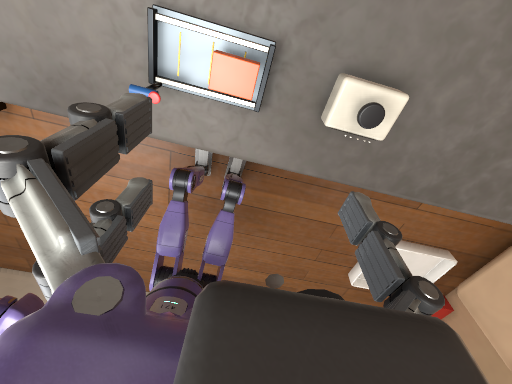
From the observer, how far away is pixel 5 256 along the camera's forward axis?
2052mm

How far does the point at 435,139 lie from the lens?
53.4 centimetres

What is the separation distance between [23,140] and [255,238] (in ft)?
5.85

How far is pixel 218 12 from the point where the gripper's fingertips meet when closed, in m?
0.41

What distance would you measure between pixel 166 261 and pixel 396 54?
206.6 cm

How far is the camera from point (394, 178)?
59.8cm

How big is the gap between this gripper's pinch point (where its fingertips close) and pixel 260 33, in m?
0.39

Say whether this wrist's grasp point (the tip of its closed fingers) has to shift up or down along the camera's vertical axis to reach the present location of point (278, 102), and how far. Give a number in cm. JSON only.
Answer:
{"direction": "up", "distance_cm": 18.2}

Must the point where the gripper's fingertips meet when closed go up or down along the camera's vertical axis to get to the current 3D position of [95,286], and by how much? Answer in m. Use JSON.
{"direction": "down", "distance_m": 0.024}

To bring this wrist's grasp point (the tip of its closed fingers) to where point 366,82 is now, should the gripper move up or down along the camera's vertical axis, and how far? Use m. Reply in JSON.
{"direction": "up", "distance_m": 0.192}

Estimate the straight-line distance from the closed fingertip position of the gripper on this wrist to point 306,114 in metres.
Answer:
0.41

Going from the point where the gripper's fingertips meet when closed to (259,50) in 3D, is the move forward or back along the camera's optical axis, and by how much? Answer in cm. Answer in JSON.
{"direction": "forward", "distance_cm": 26.6}

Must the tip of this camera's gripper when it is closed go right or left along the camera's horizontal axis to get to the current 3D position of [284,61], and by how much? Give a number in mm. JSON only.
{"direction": "right", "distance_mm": 57}

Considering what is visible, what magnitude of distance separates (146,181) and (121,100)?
5.5cm

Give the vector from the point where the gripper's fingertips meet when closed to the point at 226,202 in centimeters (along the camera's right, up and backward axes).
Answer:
(-11.9, -5.0, -80.8)

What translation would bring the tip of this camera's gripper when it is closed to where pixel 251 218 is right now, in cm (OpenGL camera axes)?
(-3.0, -19.8, -153.6)

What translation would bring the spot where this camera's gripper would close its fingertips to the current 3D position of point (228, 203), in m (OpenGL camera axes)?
(-0.111, -0.055, -0.810)

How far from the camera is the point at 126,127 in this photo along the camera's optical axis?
10.6 centimetres

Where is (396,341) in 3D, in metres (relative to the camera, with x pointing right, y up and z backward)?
(0.014, -0.015, -0.024)

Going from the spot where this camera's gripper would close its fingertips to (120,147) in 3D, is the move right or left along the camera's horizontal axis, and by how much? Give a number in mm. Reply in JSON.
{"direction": "left", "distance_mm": 61}
